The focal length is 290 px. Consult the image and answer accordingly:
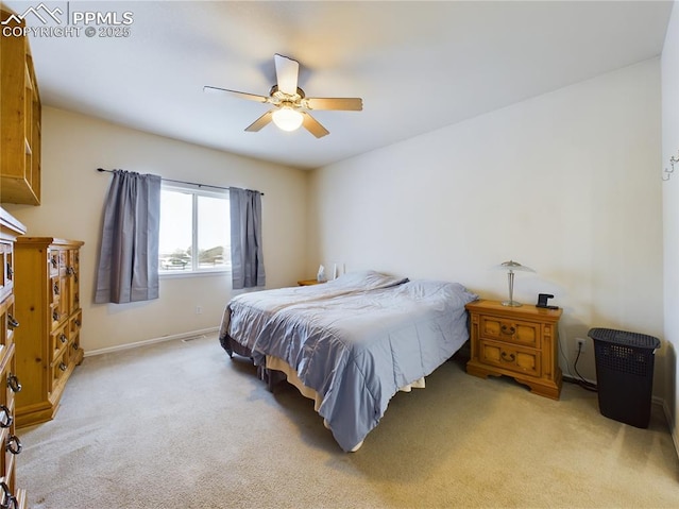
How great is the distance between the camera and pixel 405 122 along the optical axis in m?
3.27

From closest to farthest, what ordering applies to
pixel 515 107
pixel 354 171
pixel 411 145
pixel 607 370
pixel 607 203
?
pixel 607 370, pixel 607 203, pixel 515 107, pixel 411 145, pixel 354 171

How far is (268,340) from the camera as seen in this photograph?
7.59 feet

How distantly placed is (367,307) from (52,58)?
10.1 ft

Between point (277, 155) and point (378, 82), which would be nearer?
point (378, 82)

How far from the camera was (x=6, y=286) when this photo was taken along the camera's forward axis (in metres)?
0.96

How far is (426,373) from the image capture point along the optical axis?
6.82 feet

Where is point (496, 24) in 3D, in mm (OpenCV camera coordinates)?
(1014, -1479, 1854)

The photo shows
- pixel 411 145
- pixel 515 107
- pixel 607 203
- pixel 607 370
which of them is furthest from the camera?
pixel 411 145

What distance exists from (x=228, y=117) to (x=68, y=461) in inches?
119

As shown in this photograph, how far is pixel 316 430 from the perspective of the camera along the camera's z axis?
187 centimetres

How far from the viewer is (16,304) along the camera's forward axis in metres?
1.94

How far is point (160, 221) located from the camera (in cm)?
369

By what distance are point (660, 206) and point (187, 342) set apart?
4761mm

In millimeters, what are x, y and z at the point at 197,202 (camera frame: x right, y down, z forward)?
(-1998, -730, 4043)

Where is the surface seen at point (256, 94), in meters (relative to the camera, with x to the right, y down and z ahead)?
(-0.76, -1.48, 2.65)

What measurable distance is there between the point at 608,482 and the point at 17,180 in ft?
12.9

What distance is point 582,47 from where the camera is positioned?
2063mm

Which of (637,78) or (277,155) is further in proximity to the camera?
(277,155)

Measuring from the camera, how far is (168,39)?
199cm

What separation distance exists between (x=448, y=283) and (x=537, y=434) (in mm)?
1509

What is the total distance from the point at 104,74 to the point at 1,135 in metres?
0.93
